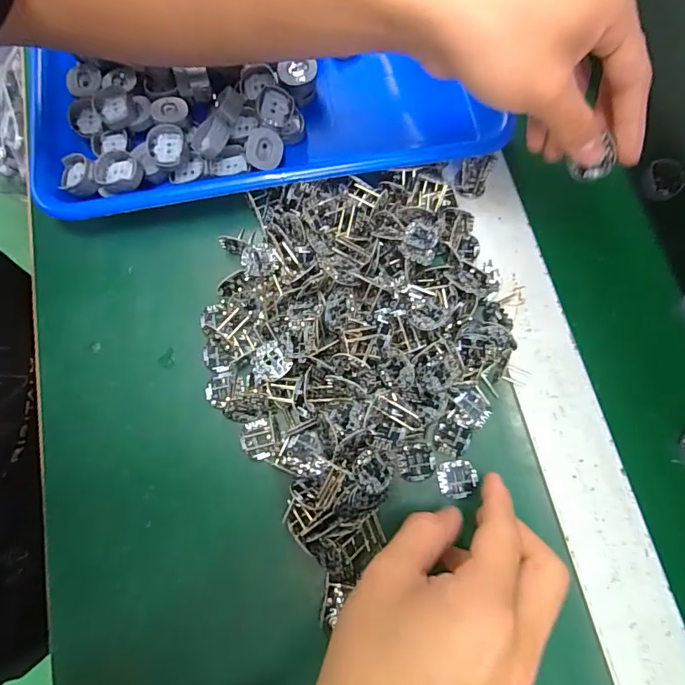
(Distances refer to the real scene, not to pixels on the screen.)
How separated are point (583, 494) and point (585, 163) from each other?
196mm

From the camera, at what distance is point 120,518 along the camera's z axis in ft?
0.921

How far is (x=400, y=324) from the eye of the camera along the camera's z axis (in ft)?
0.909

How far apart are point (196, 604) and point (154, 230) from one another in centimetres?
24.1

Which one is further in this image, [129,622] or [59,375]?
[59,375]

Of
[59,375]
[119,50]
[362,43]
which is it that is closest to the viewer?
[362,43]

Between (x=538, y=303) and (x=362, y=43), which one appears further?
(x=538, y=303)

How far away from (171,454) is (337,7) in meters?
0.270

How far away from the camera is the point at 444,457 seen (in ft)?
0.939

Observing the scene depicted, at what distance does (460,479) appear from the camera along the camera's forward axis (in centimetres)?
28.2

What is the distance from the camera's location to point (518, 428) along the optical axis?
0.288m

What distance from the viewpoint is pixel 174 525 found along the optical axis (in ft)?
0.930

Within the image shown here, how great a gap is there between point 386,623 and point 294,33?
11.21 inches

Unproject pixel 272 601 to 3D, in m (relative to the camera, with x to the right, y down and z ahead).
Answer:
(-0.040, 0.148, 0.271)

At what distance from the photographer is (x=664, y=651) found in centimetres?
25.7

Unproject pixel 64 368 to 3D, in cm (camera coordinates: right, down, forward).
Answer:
(-17.7, 1.6, 29.9)

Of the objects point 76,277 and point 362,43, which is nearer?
point 362,43

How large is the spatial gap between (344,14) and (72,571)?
1.094 feet

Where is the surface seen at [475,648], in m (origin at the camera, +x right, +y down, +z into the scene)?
(0.049, 0.111, 0.171)

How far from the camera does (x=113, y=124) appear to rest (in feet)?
1.044

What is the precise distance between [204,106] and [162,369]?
191mm

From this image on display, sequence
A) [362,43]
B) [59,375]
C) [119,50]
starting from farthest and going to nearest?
[59,375] → [119,50] → [362,43]

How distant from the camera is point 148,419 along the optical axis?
0.298m
